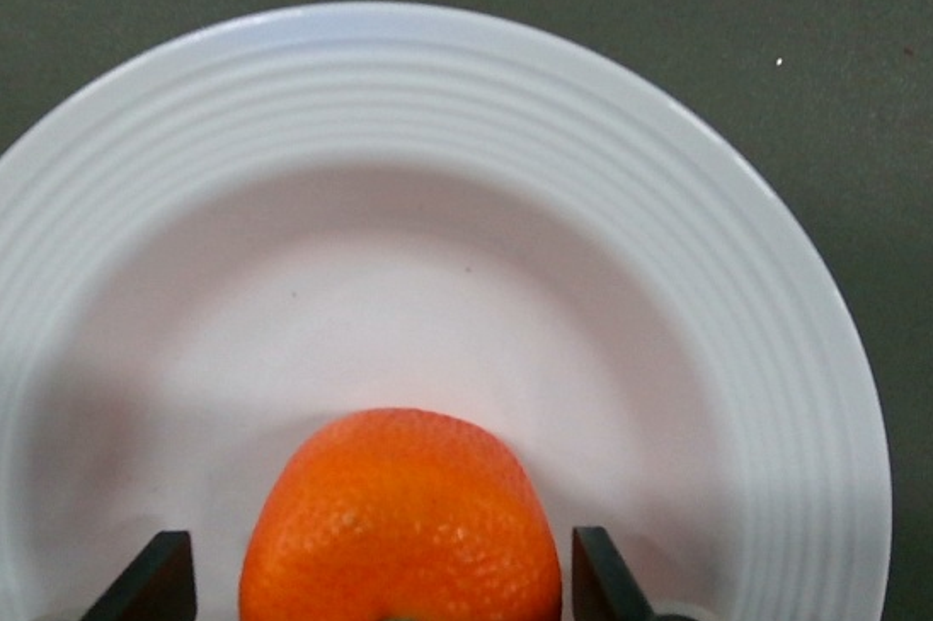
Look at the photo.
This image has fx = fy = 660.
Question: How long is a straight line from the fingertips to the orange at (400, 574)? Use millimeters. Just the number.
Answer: 47

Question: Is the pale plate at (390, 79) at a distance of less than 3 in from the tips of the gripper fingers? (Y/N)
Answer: N.

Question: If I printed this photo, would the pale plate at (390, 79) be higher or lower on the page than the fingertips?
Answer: Higher.

